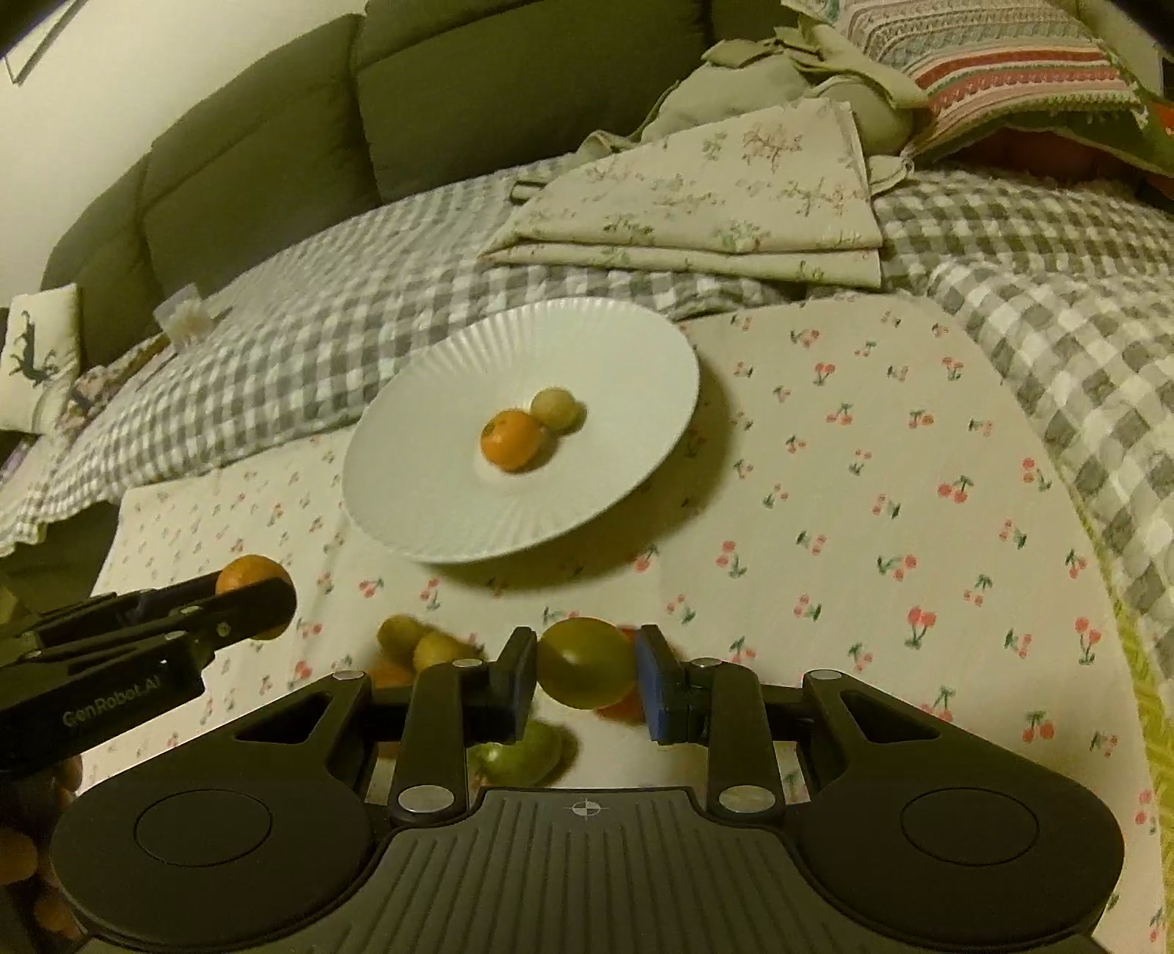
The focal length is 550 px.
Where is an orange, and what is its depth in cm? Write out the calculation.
Position in the image: (511, 439)
Edges: (494, 464), (528, 413)
Apparent size = √((528 - 494)² + (464 - 413)²) = 61 px
Actual size ≈ 3.4 cm
Depth = focal length · actual size / apparent size = 550 · 3.4 / 61 = 30.7 cm
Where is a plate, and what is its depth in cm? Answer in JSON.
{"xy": [422, 492], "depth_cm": 30.4}
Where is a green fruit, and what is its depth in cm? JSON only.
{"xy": [585, 657], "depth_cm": 13.1}
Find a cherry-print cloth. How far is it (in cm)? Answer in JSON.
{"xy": [858, 505], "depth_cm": 23.2}
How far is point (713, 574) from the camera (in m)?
0.24
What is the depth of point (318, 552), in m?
0.32
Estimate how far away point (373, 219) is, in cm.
68.4
